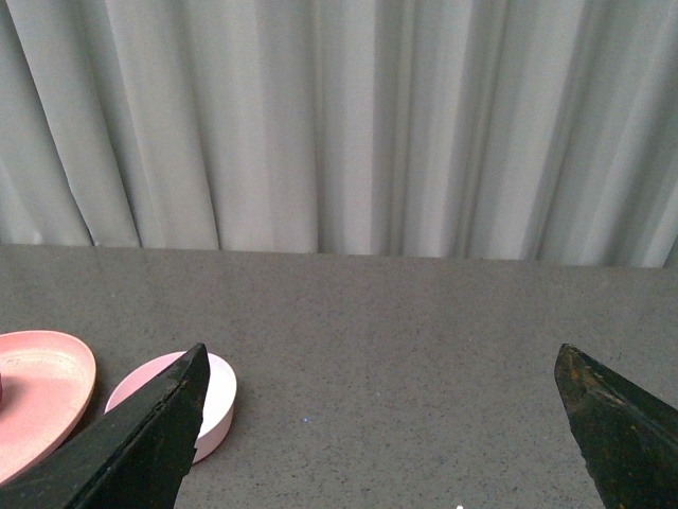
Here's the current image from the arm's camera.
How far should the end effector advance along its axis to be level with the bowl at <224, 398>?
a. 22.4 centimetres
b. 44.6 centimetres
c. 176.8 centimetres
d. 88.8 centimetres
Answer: a. 22.4 centimetres
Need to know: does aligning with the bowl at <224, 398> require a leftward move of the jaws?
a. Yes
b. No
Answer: a. Yes
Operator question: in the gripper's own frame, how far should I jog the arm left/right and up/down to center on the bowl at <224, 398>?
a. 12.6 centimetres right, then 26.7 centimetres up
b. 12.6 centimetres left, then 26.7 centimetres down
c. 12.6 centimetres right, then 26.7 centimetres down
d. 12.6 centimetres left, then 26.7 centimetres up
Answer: b. 12.6 centimetres left, then 26.7 centimetres down
